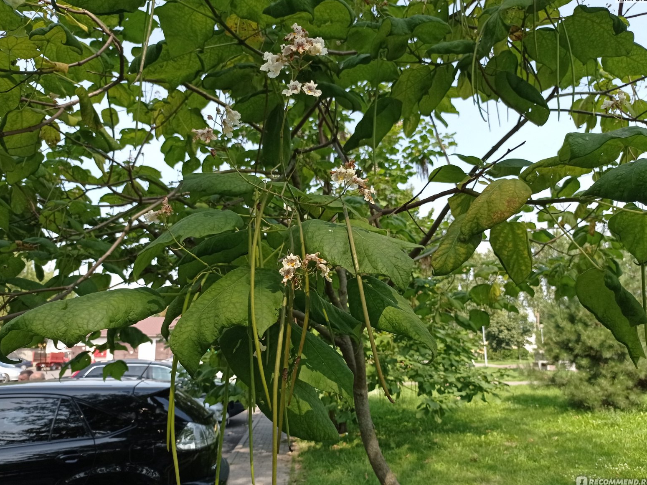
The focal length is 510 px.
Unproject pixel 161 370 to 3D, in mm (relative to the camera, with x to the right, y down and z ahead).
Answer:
(-3946, 3109, 12410)

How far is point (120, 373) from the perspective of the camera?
268cm

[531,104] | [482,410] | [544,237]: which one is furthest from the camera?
[482,410]

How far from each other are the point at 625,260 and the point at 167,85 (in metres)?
5.61

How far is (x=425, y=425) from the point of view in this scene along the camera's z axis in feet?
26.5

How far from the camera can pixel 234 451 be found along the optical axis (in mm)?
7589

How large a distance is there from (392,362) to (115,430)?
2864 millimetres

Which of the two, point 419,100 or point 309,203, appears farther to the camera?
point 419,100

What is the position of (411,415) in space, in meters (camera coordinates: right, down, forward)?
(1.54, 3.04, 8.96)

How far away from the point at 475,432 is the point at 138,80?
772 centimetres

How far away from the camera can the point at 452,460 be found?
596 centimetres

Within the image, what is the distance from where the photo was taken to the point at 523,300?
1834 cm

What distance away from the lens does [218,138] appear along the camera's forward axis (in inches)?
68.7

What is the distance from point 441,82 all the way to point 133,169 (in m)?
1.81

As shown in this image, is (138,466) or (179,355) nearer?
(179,355)

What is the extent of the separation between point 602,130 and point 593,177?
168mm

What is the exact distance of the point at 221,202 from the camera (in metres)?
2.16

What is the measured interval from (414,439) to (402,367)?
1.46 metres

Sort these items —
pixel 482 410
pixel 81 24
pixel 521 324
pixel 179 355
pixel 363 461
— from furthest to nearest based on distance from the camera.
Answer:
1. pixel 521 324
2. pixel 482 410
3. pixel 363 461
4. pixel 81 24
5. pixel 179 355

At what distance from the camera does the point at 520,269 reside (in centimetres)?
92

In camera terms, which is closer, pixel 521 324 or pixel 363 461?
pixel 363 461

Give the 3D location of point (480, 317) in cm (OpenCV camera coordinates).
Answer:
(83, 40, 270)

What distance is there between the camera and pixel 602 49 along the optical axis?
96 centimetres
